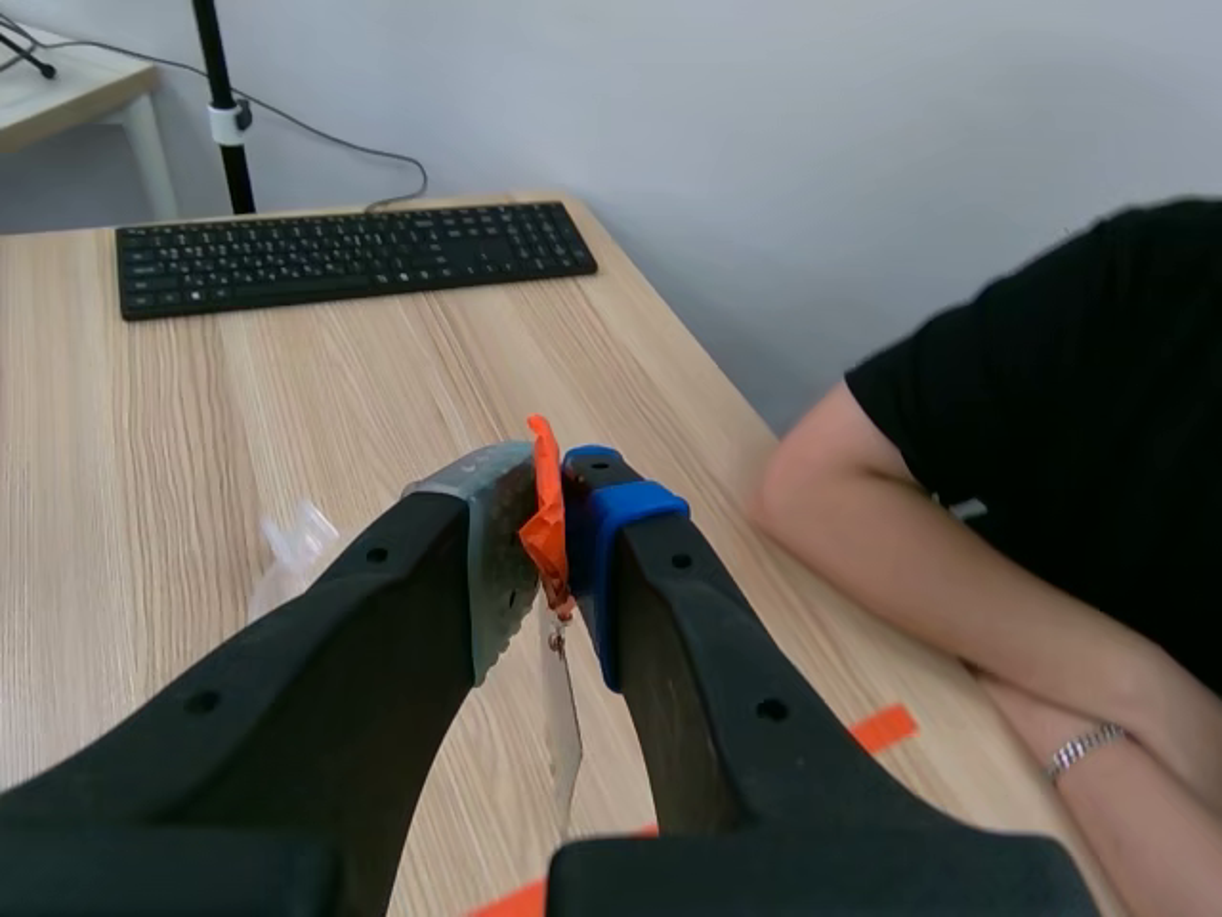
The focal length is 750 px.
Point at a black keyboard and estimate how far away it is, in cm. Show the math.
Pixel: (193, 268)
Opposite edges: (120, 275), (578, 237)
Size in the image = sqrt((578 - 120)^2 + (275 - 237)^2) = 460 px
Actual size ≈ 40.8 cm
Depth = focal length * actual size / size in the image = 750 * 40.8 / 460 = 66.5 cm
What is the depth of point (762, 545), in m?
0.550
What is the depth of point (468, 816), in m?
0.388
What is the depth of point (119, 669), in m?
0.408
